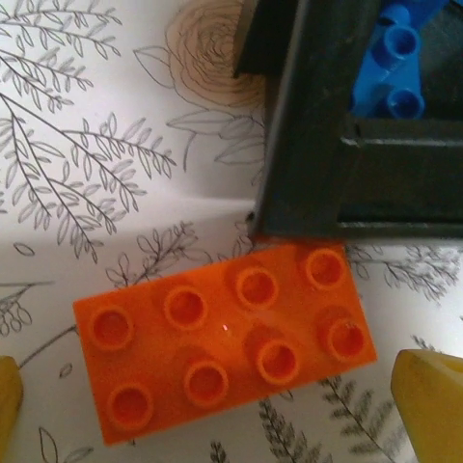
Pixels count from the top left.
finger-to-red-orange lego gap:
0.6 in
